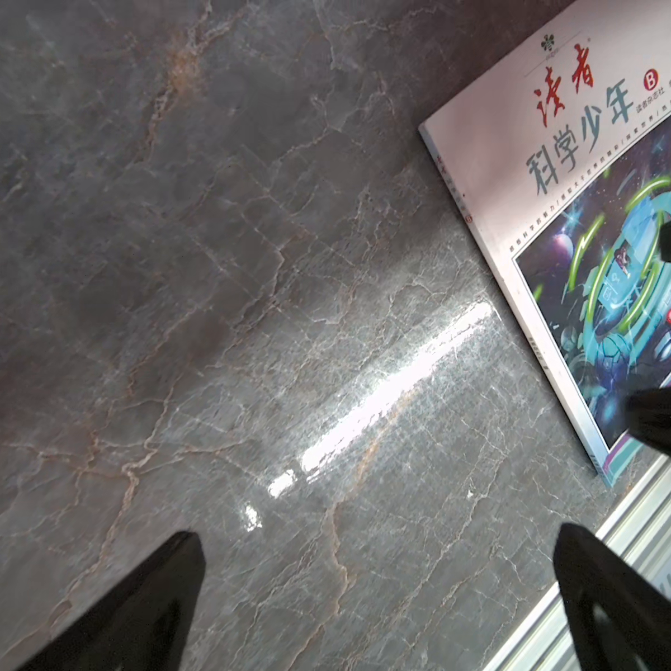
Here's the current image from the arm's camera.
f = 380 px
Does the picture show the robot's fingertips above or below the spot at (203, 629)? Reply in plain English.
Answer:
The robot's fingertips appear above the spot at (203, 629) in the picture.
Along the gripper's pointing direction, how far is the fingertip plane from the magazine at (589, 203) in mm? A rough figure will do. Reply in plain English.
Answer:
Depth-wise, along the approach, the magazine lies in front of the fingers by 180 millimetres.
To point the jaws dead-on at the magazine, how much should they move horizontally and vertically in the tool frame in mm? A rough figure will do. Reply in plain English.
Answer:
Getting the TCP in line with the magazine takes 130 millimetres right and 49 millimetres up.
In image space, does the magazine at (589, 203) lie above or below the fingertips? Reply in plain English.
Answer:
The magazine at (589, 203) appears above the fingertips in the frame.
